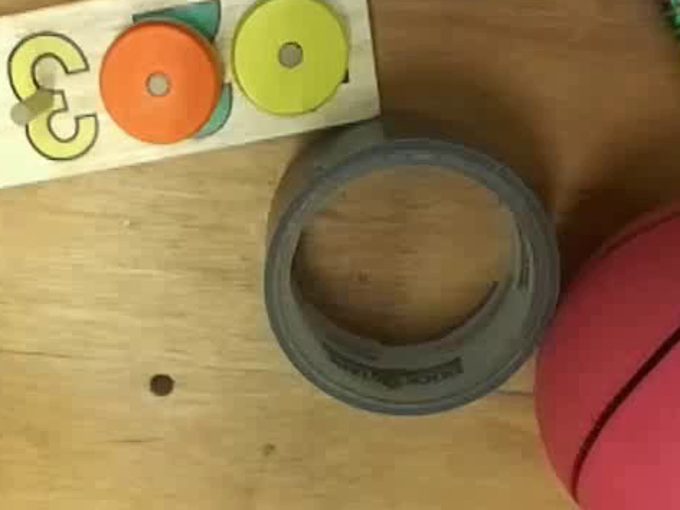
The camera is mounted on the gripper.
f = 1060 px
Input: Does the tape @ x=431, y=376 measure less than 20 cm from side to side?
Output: Yes.
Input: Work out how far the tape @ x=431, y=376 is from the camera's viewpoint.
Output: 359 mm.
